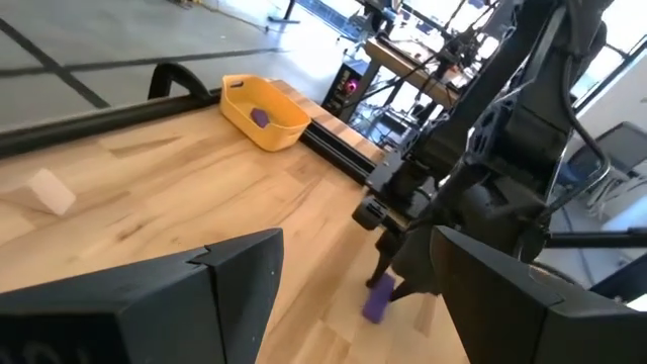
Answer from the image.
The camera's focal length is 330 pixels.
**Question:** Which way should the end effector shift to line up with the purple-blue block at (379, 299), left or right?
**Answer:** Right

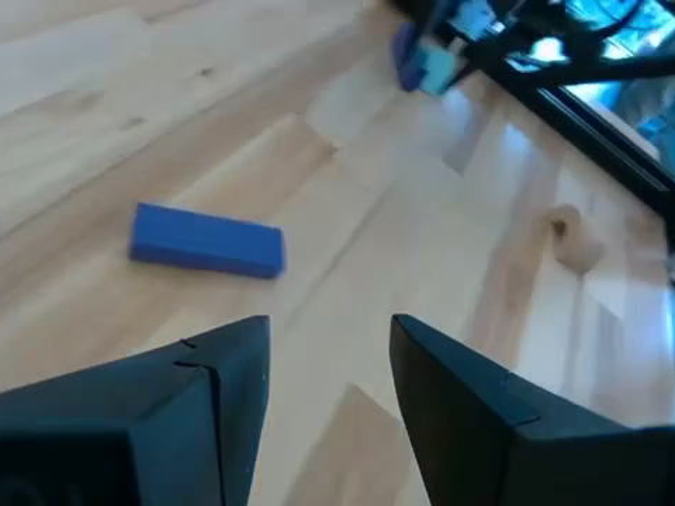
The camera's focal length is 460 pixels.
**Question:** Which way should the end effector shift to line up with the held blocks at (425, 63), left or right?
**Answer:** Right

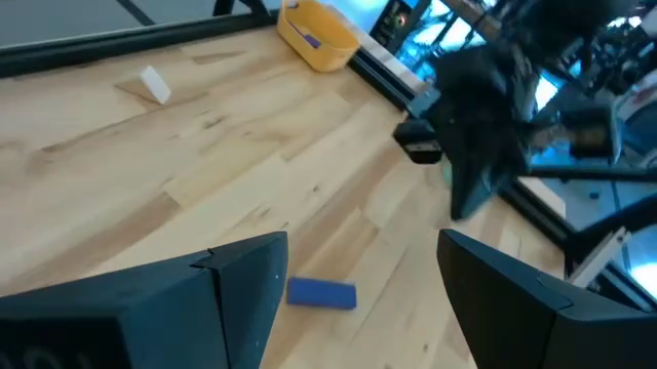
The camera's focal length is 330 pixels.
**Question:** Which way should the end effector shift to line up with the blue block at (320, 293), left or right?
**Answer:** Left

